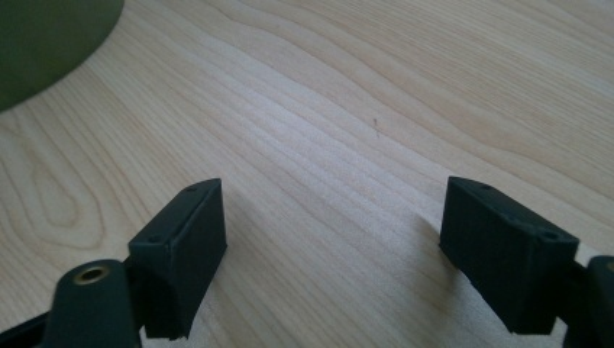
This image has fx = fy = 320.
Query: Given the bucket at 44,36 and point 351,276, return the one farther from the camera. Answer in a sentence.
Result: The bucket at 44,36 is deeper.
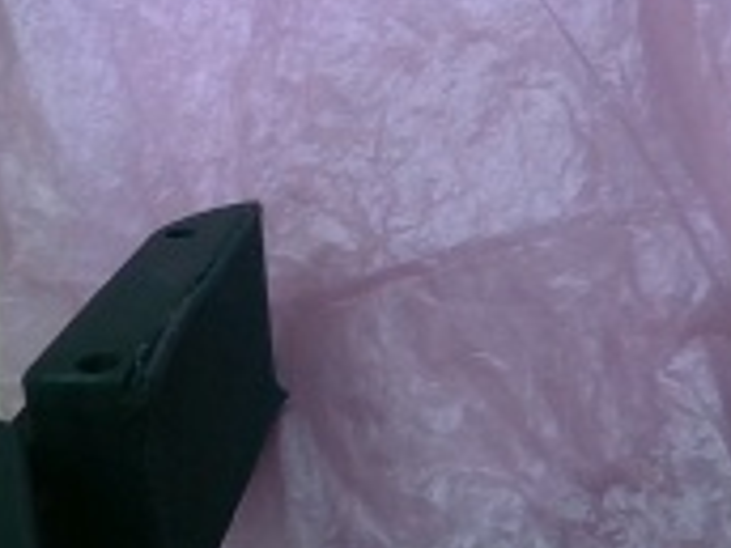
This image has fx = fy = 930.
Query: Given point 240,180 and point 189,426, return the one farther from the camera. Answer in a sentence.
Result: Point 240,180 is deeper.
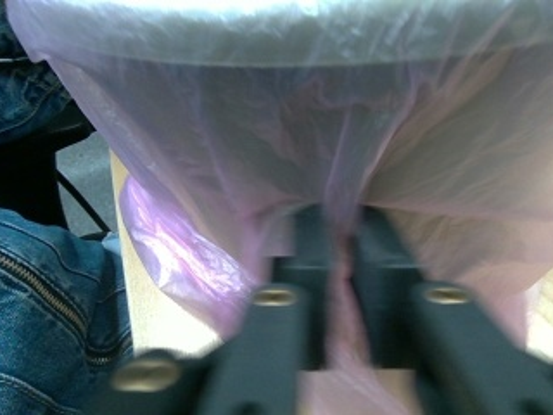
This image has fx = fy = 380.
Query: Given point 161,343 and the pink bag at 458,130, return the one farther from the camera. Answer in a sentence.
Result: Point 161,343 is deeper.
